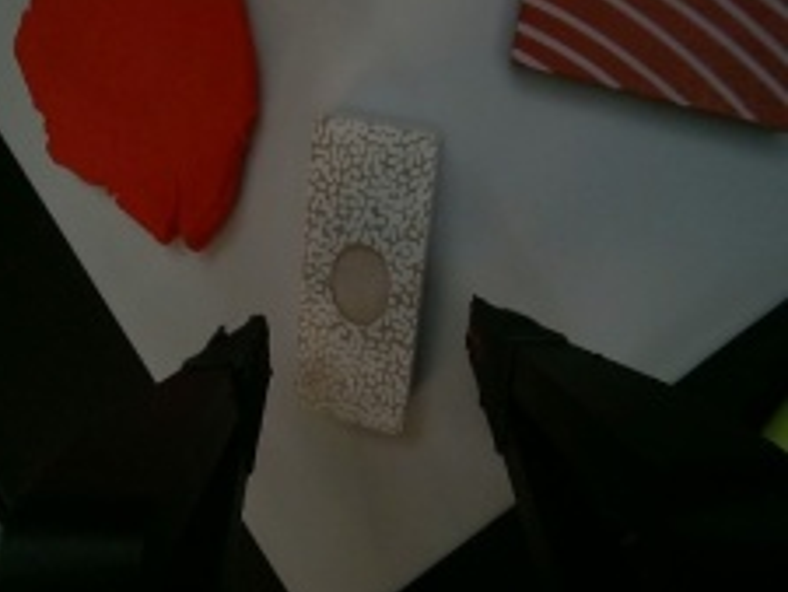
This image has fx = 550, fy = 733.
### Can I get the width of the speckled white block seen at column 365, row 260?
About 3.6 centimetres.

